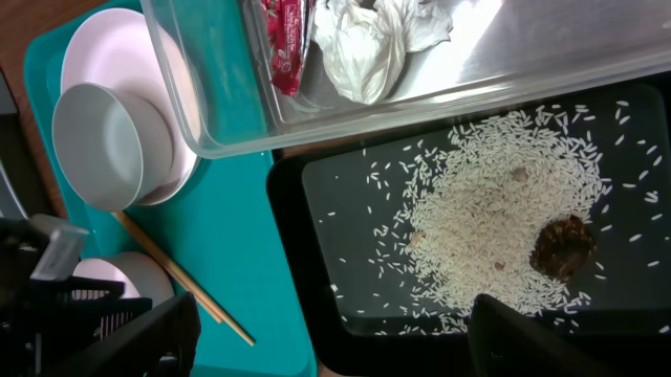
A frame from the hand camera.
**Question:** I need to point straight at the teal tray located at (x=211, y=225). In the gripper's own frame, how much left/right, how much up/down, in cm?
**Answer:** The sideways and vertical offset from the gripper's axis to the teal tray located at (x=211, y=225) is 12.6 cm left and 10.9 cm down.

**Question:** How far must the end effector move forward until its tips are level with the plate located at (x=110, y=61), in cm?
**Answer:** 29.1 cm more.

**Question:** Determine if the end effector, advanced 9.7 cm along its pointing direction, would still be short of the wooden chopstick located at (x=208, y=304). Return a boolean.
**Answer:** True

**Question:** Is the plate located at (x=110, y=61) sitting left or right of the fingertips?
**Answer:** For the plate located at (x=110, y=61), it's left.

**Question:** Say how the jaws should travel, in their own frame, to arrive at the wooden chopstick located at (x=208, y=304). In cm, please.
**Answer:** Move 13.6 cm left, 19.7 cm down and 20.9 cm forward.

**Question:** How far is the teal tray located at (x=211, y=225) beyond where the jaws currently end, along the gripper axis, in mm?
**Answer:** It's 227 mm.

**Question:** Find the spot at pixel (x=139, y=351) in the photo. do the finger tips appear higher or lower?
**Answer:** In the photo, the finger tips appear higher than the spot at pixel (x=139, y=351).

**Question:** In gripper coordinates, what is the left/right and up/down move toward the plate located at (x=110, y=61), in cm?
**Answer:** To center the plate located at (x=110, y=61) on the tool axis, the gripper moves 22.8 cm left and 4.5 cm up.

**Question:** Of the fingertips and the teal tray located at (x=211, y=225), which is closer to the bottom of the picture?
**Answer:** The fingertips are closer to the bottom edge than the teal tray located at (x=211, y=225).

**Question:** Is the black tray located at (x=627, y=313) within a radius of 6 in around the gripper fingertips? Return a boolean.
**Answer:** False

